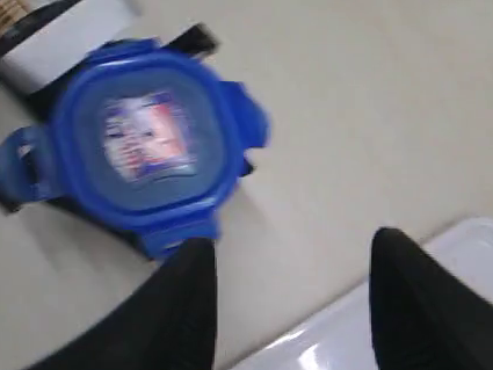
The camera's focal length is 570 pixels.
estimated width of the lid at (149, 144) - 0.084 m
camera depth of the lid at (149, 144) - 0.273 m
